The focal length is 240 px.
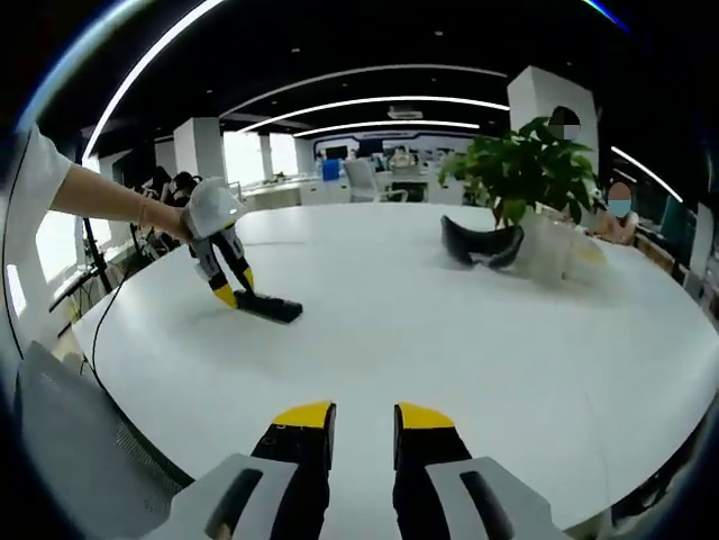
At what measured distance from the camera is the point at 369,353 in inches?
10.29

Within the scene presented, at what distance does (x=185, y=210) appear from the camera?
25.1cm

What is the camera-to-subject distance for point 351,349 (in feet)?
0.886

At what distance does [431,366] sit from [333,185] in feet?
8.846

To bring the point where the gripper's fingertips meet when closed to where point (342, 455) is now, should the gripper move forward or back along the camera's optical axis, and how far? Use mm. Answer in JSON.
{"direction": "forward", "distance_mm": 31}

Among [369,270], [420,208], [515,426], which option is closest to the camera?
[515,426]

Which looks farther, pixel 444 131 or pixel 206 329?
pixel 444 131

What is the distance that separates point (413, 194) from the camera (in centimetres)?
245.5

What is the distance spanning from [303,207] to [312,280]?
81.8 cm

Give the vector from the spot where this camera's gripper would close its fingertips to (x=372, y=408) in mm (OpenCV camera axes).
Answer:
(-1, 55, 70)

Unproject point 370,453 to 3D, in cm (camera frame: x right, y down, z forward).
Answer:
(0.8, 13.4, 15.8)

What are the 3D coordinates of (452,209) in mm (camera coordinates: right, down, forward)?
(380, -325, 899)

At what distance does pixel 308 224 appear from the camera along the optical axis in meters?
0.795

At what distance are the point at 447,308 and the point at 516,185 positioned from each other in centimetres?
27.9

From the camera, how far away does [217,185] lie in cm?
25.4

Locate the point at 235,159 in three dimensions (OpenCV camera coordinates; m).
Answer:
(-2.754, -2.831, 4.134)

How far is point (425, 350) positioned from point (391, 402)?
0.080m

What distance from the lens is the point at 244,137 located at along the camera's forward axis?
166.13 inches

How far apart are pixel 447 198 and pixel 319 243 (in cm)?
224.7

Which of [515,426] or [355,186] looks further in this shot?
[355,186]

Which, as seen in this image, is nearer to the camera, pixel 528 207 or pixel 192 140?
pixel 528 207

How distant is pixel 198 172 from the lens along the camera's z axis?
287.0cm

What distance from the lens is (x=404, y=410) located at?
9.5cm

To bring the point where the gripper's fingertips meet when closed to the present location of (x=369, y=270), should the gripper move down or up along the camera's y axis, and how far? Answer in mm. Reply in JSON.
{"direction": "up", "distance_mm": 88}

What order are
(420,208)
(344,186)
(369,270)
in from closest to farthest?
(369,270)
(420,208)
(344,186)

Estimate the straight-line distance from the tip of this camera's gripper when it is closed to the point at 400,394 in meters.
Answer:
0.099

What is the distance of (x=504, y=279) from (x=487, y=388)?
0.259 metres
